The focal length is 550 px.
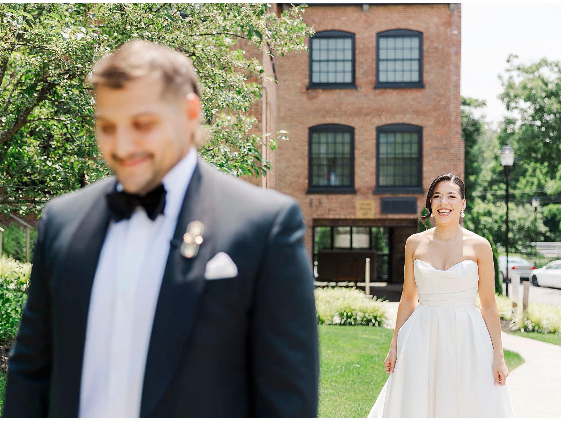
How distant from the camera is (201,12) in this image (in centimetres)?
690

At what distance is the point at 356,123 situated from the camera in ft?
71.8

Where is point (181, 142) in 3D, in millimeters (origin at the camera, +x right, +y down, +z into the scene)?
(-284, -196, 1568)

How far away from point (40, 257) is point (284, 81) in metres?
20.9

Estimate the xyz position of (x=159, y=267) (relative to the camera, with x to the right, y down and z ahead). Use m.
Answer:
(-0.35, 0.16, 1.56)

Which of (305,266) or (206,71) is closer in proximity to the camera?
(305,266)

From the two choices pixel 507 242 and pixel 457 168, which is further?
pixel 457 168

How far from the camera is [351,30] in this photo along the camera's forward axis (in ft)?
71.9

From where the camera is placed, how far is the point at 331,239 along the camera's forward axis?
2495 centimetres

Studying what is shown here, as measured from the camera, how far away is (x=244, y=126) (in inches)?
298

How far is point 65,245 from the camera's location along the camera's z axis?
5.45 feet

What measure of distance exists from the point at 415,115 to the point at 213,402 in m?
21.4

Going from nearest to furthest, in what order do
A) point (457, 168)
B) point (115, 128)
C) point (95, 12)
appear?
1. point (115, 128)
2. point (95, 12)
3. point (457, 168)

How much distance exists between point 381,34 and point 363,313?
12962 mm

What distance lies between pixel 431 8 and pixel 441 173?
21.6ft

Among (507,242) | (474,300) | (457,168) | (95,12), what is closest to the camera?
(474,300)

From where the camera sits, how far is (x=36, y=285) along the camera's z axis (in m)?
1.73

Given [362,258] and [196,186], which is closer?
[196,186]

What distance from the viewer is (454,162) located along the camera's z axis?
2162cm

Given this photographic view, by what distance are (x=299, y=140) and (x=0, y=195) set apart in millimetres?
15121

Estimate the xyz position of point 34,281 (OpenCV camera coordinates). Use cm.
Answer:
(-78, 23, 173)

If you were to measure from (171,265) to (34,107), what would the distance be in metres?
6.74

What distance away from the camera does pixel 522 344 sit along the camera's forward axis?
11.5 metres
